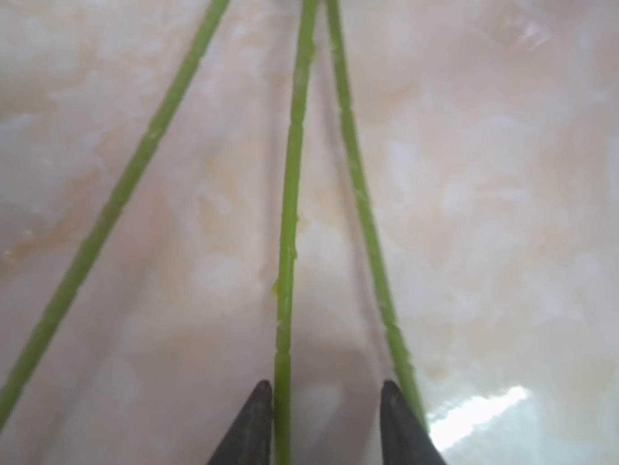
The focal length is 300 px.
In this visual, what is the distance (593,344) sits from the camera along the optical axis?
0.333 feet

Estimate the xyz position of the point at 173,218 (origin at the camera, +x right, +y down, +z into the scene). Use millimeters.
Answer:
(-48, -5, 112)

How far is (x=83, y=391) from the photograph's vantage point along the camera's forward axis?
4.16 inches

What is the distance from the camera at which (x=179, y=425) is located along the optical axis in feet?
0.339

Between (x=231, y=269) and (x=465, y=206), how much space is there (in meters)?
0.087

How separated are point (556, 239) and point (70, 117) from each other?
184 millimetres

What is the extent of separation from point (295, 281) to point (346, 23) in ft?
0.316

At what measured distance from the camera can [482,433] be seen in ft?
0.327

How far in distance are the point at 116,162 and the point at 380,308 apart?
0.352 feet

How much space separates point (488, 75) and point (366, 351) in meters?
0.108

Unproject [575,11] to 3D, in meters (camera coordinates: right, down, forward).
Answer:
(0.109, -0.084, 0.116)

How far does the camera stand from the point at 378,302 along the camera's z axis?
106 mm

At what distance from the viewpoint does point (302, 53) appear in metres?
0.118

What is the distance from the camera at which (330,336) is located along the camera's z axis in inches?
4.14

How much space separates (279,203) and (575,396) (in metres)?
0.119

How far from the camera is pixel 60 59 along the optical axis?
120 mm

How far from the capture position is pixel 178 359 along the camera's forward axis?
0.347ft

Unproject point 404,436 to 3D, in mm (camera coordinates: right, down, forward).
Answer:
(22, 44, 70)
